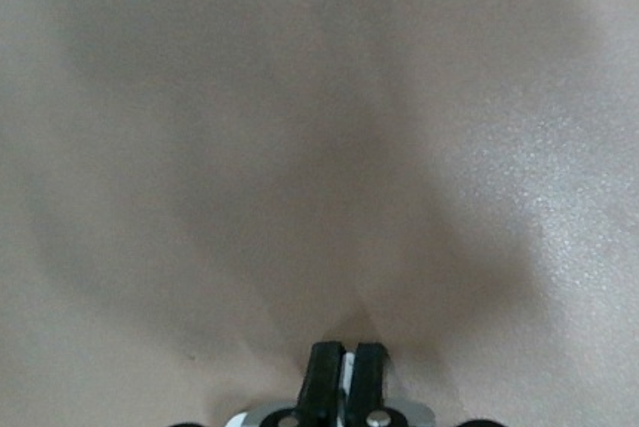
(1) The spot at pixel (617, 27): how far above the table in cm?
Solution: 0.0
